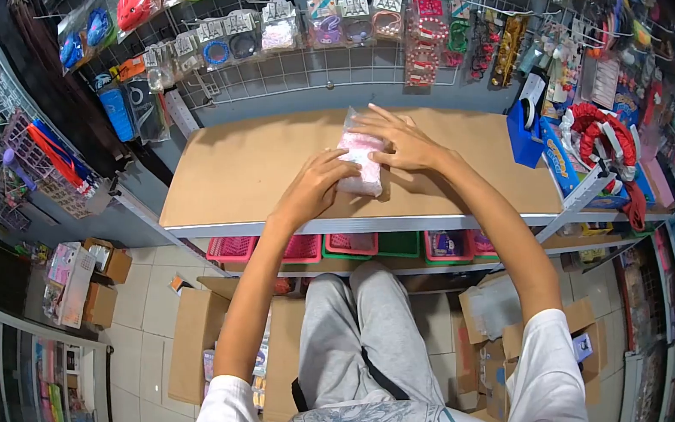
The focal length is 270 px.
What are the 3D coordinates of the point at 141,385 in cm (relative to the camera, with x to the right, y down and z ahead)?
(-100.8, 87.5, 84.8)

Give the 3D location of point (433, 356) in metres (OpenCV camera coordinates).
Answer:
(0.409, 0.596, 0.934)

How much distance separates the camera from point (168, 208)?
1.631 ft

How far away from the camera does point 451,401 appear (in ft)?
2.718

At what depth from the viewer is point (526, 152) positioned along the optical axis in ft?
1.461

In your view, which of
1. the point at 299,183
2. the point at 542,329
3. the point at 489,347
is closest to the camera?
the point at 542,329

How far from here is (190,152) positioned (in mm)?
575

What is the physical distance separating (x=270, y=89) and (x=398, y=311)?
1.937 feet

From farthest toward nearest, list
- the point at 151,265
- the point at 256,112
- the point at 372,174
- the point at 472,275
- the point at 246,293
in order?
the point at 151,265 → the point at 472,275 → the point at 256,112 → the point at 372,174 → the point at 246,293

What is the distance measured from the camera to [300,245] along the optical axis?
0.746 metres

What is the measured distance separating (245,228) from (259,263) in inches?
5.59

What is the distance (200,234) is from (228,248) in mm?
234

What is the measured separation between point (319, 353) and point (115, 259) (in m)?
1.337

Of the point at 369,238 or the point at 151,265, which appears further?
the point at 151,265

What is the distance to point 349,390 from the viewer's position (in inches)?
18.29

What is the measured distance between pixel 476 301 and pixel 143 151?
1173 millimetres

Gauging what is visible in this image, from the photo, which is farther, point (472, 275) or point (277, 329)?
point (472, 275)

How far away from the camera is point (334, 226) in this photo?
1.532 ft

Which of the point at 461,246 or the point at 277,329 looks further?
the point at 277,329

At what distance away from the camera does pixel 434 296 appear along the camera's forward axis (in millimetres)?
1067

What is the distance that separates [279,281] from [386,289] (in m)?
0.470

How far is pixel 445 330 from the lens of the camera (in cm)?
99.7

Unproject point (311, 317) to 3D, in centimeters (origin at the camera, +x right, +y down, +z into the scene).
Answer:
(-6.2, 25.8, 60.8)
